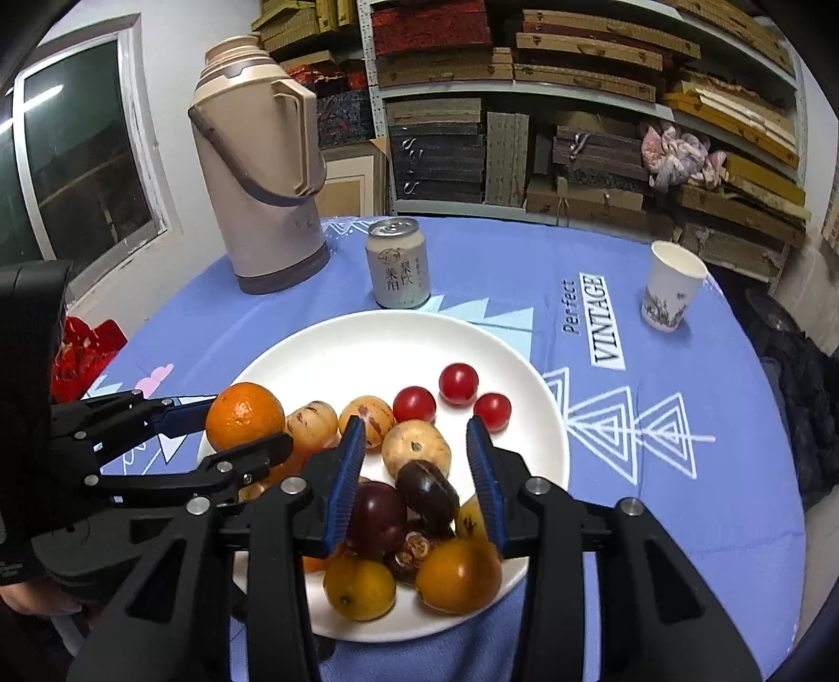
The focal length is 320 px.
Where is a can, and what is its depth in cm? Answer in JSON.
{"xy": [398, 270], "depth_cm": 32.0}
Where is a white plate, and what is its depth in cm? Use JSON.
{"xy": [366, 351], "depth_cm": 28.6}
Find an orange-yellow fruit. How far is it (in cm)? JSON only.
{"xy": [459, 576], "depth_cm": 10.8}
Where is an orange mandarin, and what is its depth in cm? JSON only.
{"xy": [245, 414], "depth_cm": 14.8}
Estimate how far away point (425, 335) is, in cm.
28.1
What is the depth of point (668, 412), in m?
0.211
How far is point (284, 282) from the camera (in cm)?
42.3
